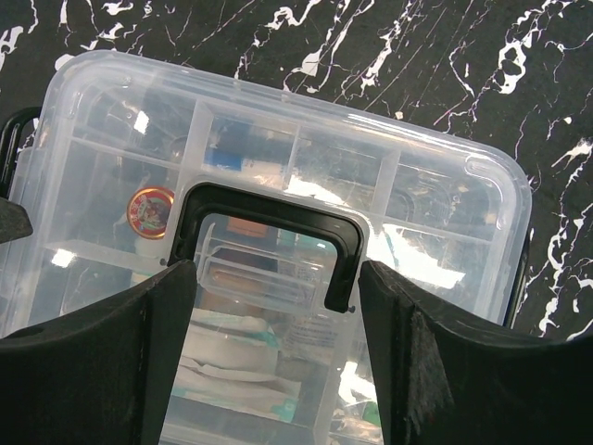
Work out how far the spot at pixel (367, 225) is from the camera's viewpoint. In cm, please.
Estimated at 16 centimeters.

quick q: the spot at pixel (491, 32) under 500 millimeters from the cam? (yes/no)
yes

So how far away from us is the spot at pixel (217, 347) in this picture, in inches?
Somewhere near 7 inches.

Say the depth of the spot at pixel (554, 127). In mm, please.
288 millimeters.

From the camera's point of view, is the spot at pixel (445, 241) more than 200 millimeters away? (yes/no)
no

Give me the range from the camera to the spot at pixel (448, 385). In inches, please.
Looks like 3 inches.

